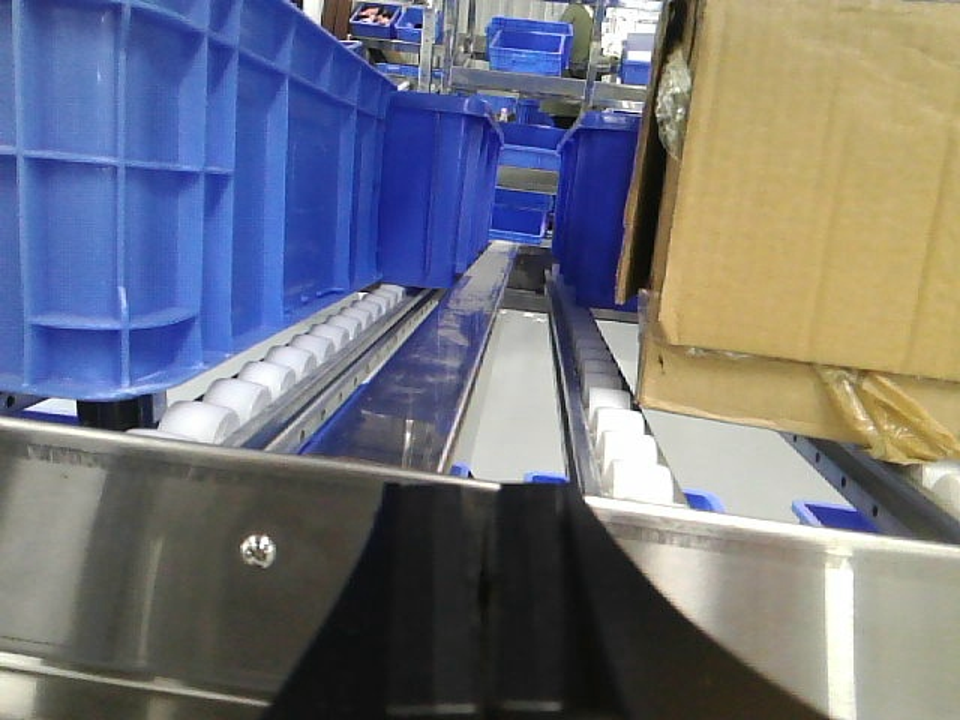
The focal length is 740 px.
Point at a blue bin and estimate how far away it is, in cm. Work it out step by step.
Position in the image: (597, 149)
Edge pixels: (593, 306), (596, 112)
Size in pixels = sqrt((596 - 593)**2 + (306 - 112)**2) = 194 px
True size ~ 17.2 cm
Distance = focal length * true size / size in pixels = 740 * 17.2 / 194 = 65.6 cm
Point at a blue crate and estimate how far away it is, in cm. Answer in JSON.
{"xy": [198, 134], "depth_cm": 28.1}
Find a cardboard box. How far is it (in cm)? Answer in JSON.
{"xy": [795, 246], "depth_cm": 32.9}
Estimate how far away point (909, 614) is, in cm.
20.1
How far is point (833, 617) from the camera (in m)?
0.204
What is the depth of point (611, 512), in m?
0.204
